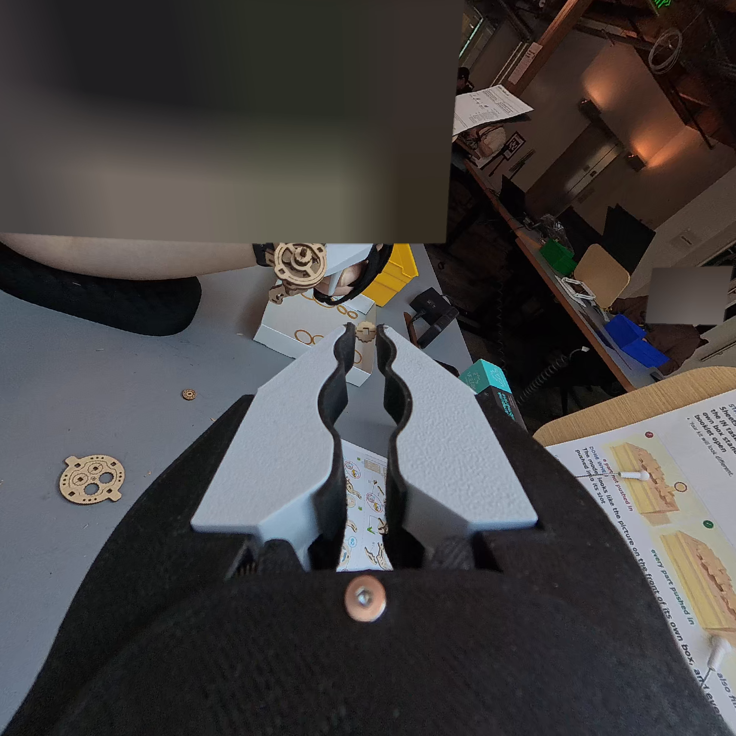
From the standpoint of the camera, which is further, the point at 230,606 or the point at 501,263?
the point at 501,263

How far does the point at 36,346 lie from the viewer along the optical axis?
0.322 m

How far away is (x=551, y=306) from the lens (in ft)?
6.528

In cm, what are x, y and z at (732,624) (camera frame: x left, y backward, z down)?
(-28.1, -27.0, 19.7)

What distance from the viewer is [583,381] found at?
73.31 inches

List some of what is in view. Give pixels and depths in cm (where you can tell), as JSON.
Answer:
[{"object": "printed instruction sheet", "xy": [691, 525], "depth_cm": 30.7}, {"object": "tiny wooden ring", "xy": [188, 394]}, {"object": "white box", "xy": [315, 329]}, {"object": "small toothed wooden disc", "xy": [366, 332]}, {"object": "flat perforated wooden plate", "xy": [91, 479], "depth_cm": 28.6}]

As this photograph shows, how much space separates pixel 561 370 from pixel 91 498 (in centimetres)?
194.6

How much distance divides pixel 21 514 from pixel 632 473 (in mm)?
518

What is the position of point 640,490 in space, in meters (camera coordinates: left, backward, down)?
(-0.268, -0.340, 0.119)

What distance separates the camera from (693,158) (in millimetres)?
4760

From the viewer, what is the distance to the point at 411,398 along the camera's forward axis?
0.310ft

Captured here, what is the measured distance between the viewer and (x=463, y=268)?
3243 mm

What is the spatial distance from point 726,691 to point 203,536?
406 millimetres

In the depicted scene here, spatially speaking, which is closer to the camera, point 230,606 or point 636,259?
point 230,606

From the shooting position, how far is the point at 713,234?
12.368 feet

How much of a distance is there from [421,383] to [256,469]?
0.163 feet

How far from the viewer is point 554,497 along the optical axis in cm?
6.9

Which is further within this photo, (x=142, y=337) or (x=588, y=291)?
(x=588, y=291)
